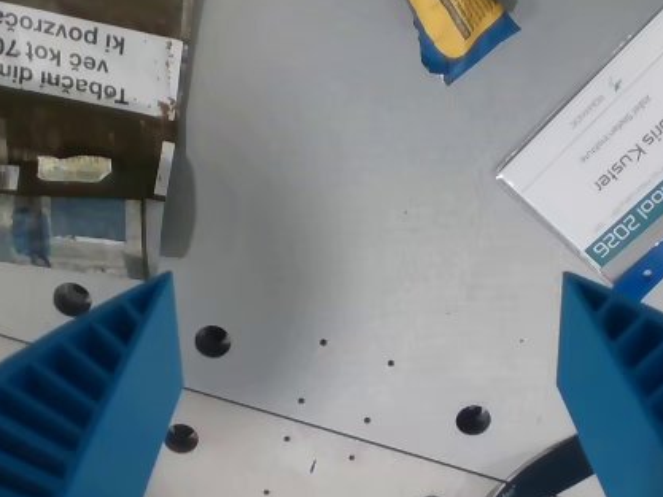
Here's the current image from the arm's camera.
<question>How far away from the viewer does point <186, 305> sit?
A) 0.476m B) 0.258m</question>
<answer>A</answer>
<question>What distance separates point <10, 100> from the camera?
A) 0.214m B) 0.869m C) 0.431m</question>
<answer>C</answer>
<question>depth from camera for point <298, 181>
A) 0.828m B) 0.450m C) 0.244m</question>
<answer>B</answer>
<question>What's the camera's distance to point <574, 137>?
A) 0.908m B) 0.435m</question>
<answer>B</answer>
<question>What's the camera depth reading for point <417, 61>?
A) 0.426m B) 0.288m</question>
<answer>A</answer>
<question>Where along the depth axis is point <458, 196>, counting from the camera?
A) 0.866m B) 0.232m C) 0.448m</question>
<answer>C</answer>
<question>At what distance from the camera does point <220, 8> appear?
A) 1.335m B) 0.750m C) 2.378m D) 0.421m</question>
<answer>D</answer>
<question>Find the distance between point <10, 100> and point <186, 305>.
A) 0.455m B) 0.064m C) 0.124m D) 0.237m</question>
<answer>C</answer>
